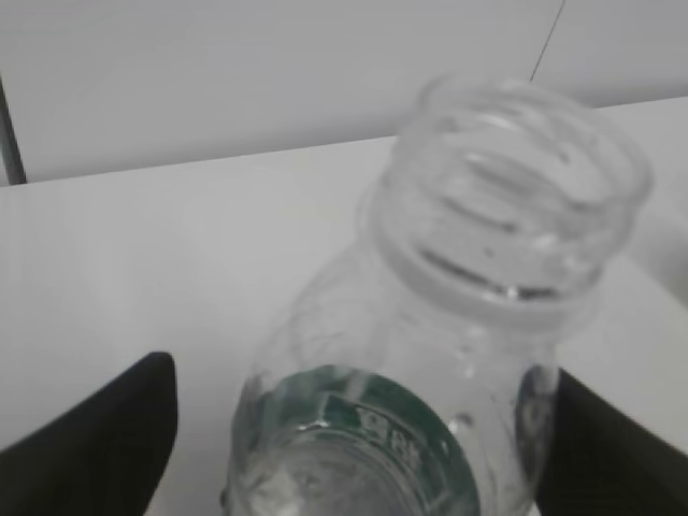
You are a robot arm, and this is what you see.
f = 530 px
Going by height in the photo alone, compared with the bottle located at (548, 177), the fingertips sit lower.
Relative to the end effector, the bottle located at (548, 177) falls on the right.
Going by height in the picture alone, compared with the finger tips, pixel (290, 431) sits lower.
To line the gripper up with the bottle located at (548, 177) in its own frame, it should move 15.4 cm right and 3.0 cm down.
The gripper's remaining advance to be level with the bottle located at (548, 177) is 30.1 cm.
